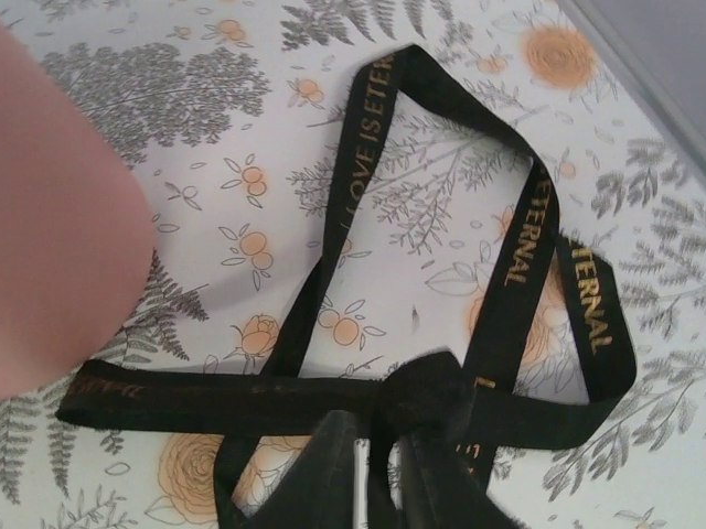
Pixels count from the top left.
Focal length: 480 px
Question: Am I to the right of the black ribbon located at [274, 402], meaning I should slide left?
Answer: Yes.

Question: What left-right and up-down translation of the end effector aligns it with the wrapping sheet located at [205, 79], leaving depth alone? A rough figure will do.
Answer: Left 10 cm and up 5 cm.

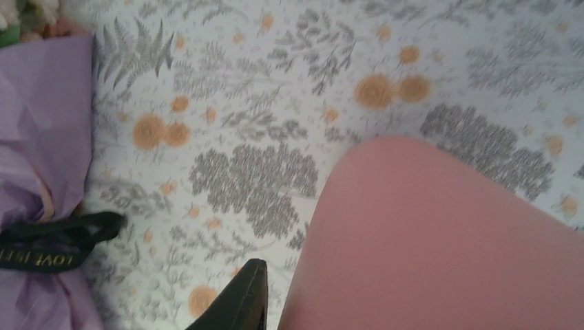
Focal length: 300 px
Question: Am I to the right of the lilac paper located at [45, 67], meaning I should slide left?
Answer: Yes.

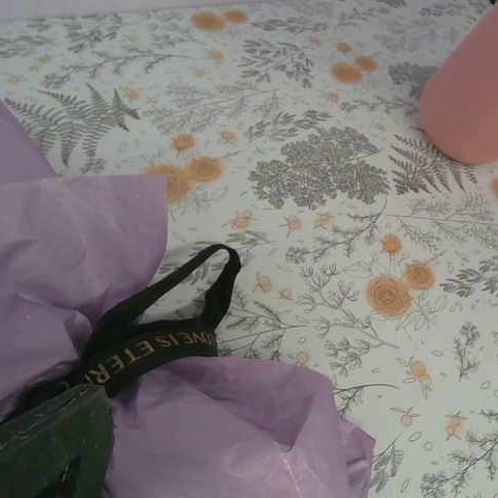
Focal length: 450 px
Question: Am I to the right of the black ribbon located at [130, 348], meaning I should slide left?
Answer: Yes.

